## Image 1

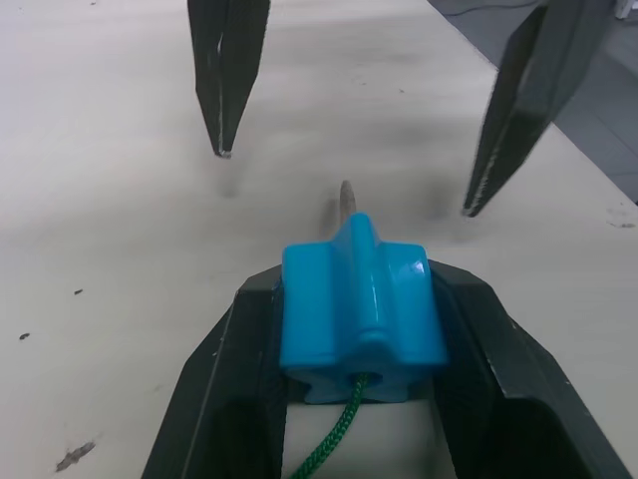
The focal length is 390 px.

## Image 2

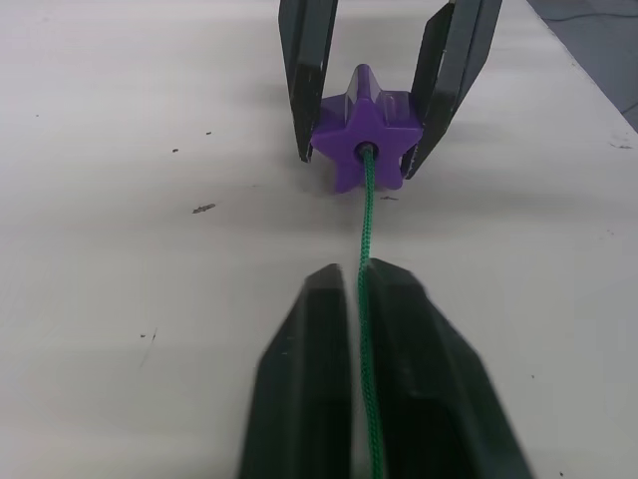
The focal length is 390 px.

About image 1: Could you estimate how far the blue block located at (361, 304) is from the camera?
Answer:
6.8 cm
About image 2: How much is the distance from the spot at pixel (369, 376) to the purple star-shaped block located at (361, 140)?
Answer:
6.5 cm
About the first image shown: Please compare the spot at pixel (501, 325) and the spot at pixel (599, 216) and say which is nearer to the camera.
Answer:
the spot at pixel (501, 325)
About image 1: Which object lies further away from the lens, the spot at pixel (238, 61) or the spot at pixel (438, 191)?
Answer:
the spot at pixel (438, 191)
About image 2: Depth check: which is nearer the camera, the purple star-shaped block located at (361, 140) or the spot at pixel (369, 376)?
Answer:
the spot at pixel (369, 376)
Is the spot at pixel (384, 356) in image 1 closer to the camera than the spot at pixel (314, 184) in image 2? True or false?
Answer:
true
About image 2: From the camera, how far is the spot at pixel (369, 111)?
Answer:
10.6 cm
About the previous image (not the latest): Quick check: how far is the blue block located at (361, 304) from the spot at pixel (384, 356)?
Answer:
1.0 cm
